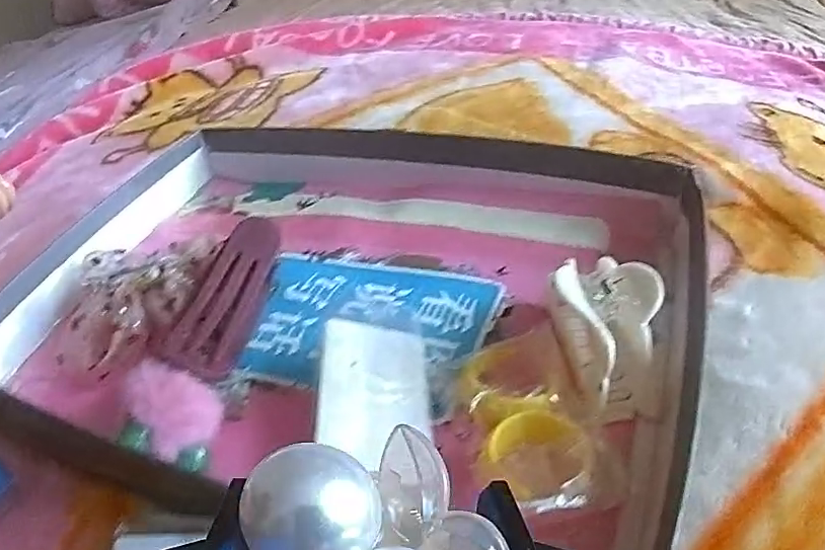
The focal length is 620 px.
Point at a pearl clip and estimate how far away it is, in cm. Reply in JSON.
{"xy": [313, 508], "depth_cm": 9.3}
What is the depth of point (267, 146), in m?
0.373
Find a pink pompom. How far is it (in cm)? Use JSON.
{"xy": [170, 409], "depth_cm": 20.9}
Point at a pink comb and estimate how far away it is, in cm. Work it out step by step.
Location: (223, 286)
Edge pixels: (203, 281), (257, 318)
Apparent size = sqrt((257 - 203)^2 + (318 - 281)^2) = 65 px
Physical size: about 3.0 cm
Depth = focal length * physical size / apparent size = 620 * 3.0 / 65 = 28.6 cm
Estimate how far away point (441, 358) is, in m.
0.246
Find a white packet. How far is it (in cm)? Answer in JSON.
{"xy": [132, 549], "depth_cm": 18.3}
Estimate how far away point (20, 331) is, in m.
0.286
